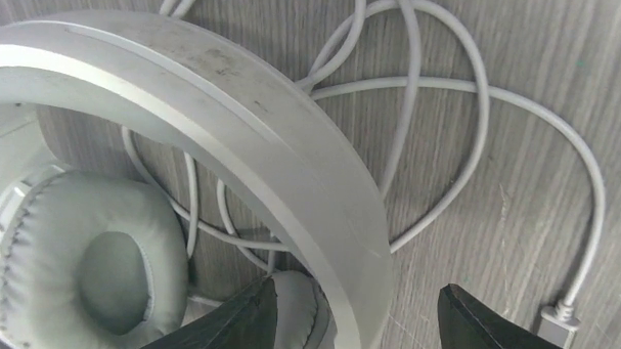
fingertips to the white over-ear headset @ <73, 231> along approach axis (centimetres):
4
end effector lateral offset to the white over-ear headset @ <73, 231> (centimetres):
left by 12
